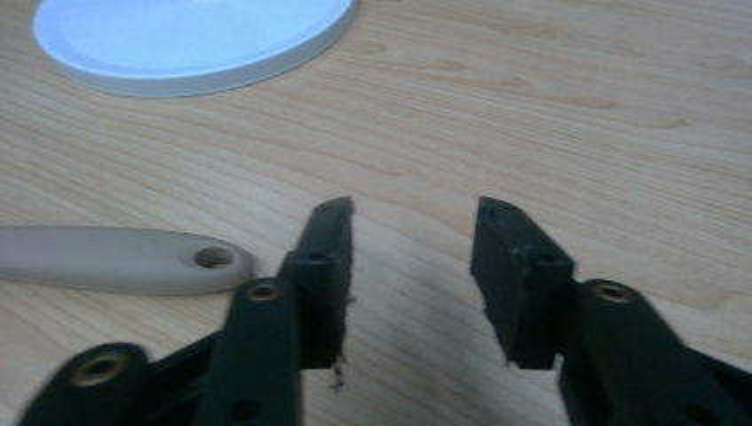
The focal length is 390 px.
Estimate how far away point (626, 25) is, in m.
0.255
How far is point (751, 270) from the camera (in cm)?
14.8
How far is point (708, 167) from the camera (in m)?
0.180
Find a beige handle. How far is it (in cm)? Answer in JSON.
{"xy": [116, 260], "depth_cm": 13.4}
